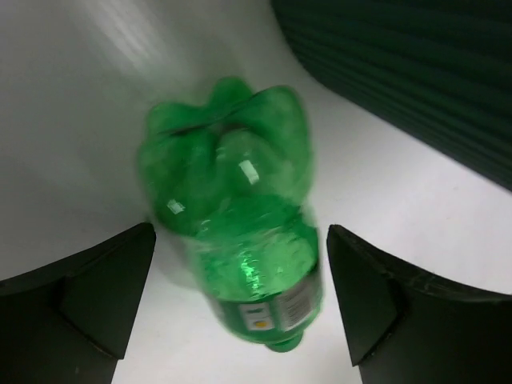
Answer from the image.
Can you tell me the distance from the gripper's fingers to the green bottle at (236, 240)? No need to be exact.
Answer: 4 cm
